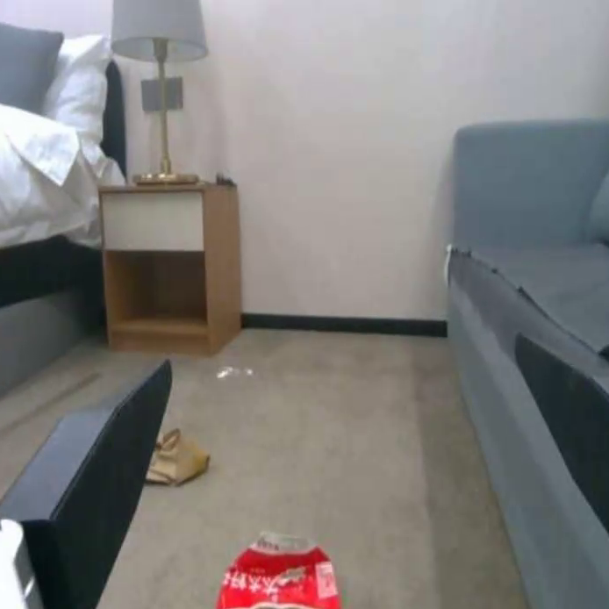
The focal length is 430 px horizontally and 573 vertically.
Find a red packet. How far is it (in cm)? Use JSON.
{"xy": [280, 582], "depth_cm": 58.6}
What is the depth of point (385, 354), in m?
1.48
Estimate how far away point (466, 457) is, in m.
0.90
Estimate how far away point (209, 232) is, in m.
1.45
